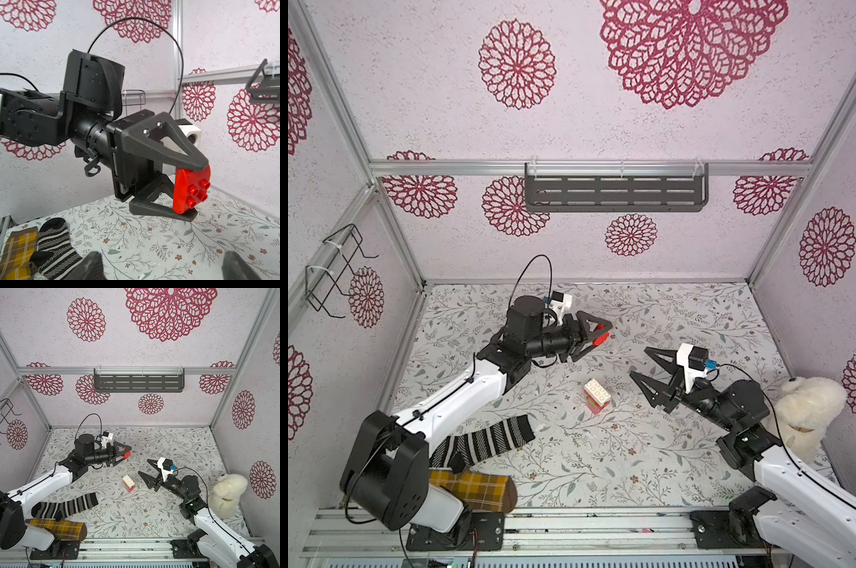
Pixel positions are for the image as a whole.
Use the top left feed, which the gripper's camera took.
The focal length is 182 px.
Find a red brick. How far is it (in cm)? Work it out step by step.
Location: (191, 191)
Edge pixels: (173, 189), (208, 190)
Apparent span = √((208 − 173)² + (190 − 189)²) = 35 px
Real span ≈ 3.5 cm
Depth = focal length × real span ÷ apparent span = 182 × 3.5 ÷ 35 = 18.2 cm
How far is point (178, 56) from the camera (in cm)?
83.1
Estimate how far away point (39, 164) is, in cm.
66.2
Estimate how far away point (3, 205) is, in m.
0.63
